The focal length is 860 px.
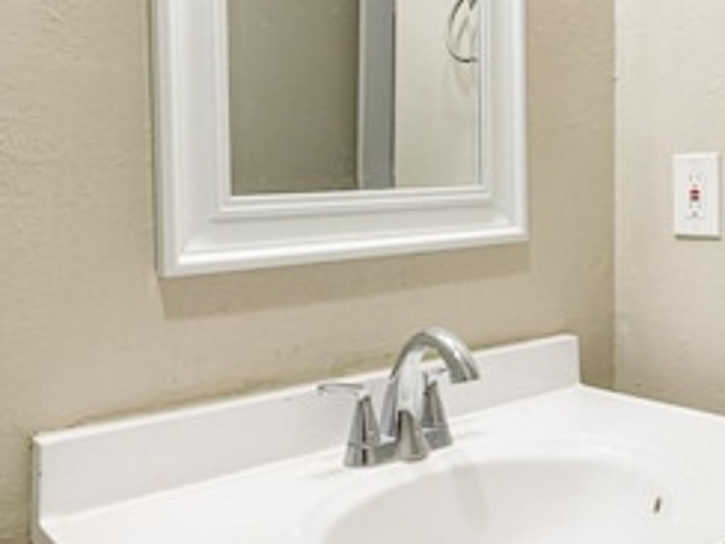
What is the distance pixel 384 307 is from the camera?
108 centimetres

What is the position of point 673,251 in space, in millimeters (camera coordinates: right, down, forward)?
(459, -33, 1232)

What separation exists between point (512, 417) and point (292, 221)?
394 millimetres

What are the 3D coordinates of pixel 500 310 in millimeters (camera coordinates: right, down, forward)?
(196, 50, 1192)

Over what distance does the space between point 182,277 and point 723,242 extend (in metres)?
0.74

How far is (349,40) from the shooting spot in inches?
40.0

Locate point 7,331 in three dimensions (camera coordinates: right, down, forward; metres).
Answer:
(-0.33, 0.05, 0.84)

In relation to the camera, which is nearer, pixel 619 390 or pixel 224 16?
pixel 224 16

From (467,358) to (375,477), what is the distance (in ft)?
0.55

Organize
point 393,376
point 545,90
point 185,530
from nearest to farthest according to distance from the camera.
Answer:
point 185,530
point 393,376
point 545,90

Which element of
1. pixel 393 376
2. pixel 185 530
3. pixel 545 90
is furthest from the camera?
pixel 545 90

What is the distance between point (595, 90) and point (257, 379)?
0.67 m

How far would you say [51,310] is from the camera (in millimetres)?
857

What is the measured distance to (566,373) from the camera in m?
1.23

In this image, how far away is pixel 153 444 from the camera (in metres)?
0.90

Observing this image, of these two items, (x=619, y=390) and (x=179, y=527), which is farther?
(x=619, y=390)

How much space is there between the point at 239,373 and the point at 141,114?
302 millimetres

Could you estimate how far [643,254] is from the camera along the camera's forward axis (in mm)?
1273

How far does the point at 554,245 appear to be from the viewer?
4.06 feet

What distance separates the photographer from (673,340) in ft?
4.09

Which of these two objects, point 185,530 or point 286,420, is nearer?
point 185,530

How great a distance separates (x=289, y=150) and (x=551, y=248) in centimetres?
45

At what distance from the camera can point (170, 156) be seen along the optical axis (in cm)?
89
